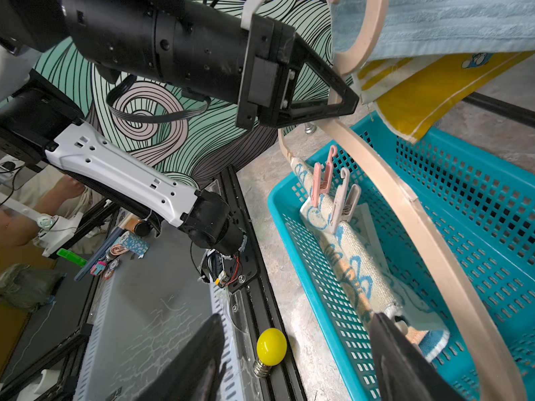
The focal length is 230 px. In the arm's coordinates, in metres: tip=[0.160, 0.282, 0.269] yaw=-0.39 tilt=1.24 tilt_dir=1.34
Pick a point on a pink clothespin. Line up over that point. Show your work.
Pink clothespin: at (316, 185)
Where the gripper would land: (385, 388)
Gap right in the picture ≈ -0.012 m
Gap up in the picture ≈ 0.170 m
Picture right, in the arm's axes = (cos(yaw), sin(yaw)) = (cos(-0.39), sin(-0.39)) = (0.925, -0.380)
Picture up, in the arm's axes = (-sin(yaw), cos(yaw)) = (0.380, 0.925)
Move = gap right · picture right + gap up · picture up = -0.012 · (0.925, -0.380) + 0.170 · (0.380, 0.925) = (0.054, 0.162) m
New position = tip + move = (0.160, 0.282) + (0.054, 0.162) = (0.214, 0.444) m
Length of the move = √(0.054² + 0.162²) = 0.171 m
Lined up before the move (within 0.02 m)? 0.171 ≥ 0.02, so no
